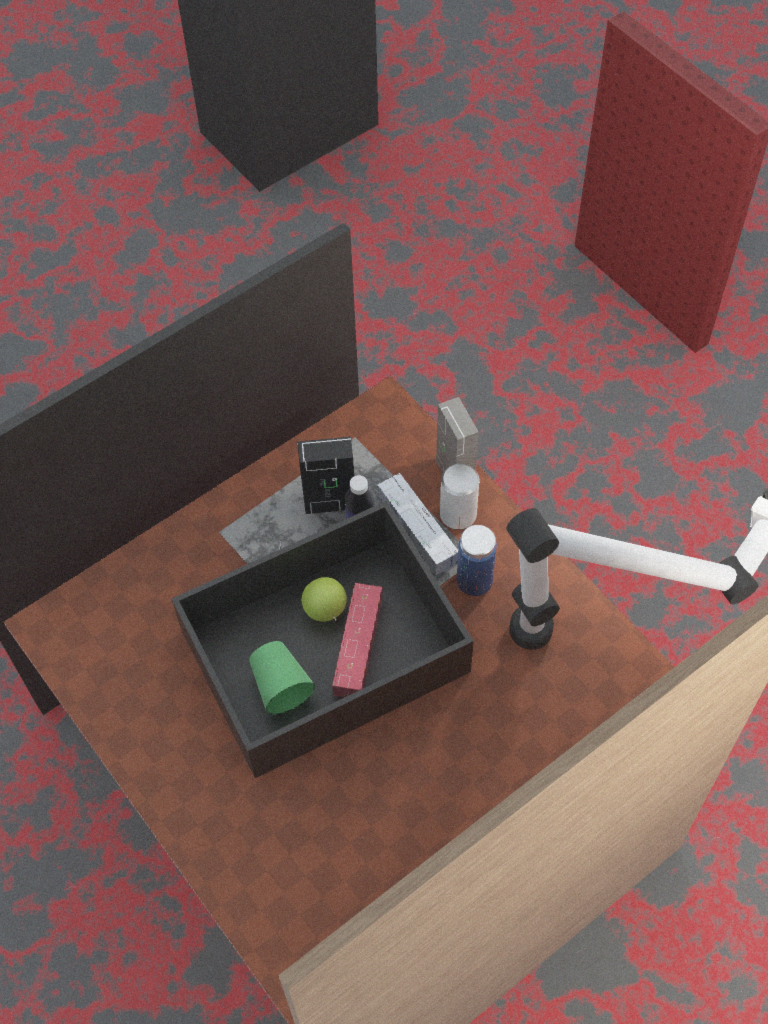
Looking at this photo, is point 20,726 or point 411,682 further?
point 20,726

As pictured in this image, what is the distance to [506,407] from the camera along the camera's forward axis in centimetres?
341.4

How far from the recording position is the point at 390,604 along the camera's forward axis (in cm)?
242.7

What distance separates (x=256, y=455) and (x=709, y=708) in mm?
1167

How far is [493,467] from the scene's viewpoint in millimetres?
3325

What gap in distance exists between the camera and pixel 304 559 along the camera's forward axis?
240.1 centimetres

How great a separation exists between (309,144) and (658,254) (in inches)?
40.12

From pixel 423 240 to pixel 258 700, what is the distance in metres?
1.729

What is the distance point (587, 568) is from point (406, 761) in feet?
3.378

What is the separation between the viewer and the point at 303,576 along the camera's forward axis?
244.8 centimetres

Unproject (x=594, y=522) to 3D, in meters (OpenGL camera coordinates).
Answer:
(0.486, -0.024, -3.243)

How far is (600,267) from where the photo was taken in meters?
3.624

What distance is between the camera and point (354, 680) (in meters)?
2.310

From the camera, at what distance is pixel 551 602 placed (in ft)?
7.477

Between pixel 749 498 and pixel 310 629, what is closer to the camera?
pixel 310 629

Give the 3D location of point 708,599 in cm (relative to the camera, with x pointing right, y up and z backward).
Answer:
(72.4, -19.5, -313.6)

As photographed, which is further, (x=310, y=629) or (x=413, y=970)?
(x=310, y=629)
